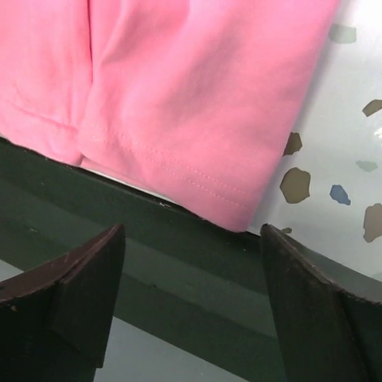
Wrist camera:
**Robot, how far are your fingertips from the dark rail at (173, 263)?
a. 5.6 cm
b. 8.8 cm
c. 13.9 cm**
a

